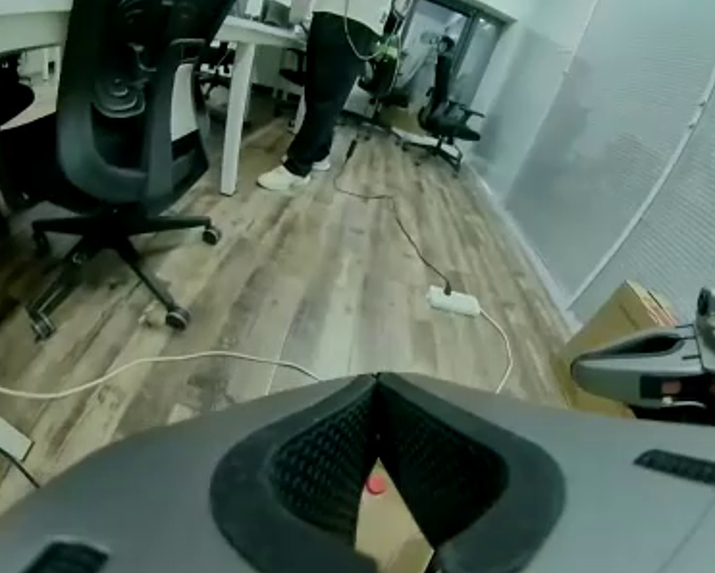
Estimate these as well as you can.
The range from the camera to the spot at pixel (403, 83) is 2.42 m.
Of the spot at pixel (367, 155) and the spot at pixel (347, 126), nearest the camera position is the spot at pixel (367, 155).
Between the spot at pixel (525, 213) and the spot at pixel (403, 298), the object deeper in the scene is the spot at pixel (525, 213).
